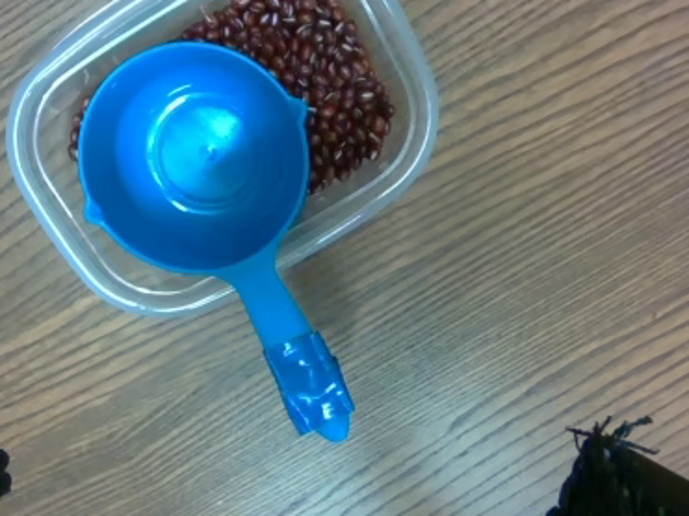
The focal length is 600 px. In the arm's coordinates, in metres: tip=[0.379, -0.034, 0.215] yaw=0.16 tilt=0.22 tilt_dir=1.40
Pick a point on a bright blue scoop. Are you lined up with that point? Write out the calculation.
Bright blue scoop: pixel (190, 143)
Where the gripper would land: (257, 253)
Gap right in the image ≈ -0.029 m
Gap up in the image ≈ 0.039 m
Image right, in the arm's axes = (cos(yaw), sin(yaw)) = (cos(0.16), sin(0.16)) = (0.987, 0.159)
Image up, in the arm's axes = (-sin(yaw), cos(yaw)) = (-0.159, 0.987)
Move = gap right × image right + gap up × image up = -0.029 × (0.987, 0.159) + 0.039 × (-0.159, 0.987) = (-0.035, 0.034) m
Goal = tip + move = (0.379, -0.034) + (-0.035, 0.034) = (0.344, 0.000) m
Distance to move = √((-0.035)² + 0.034²) = 0.049 m
Lined up (within 0.02 m)? 0.049 ≥ 0.02, so no
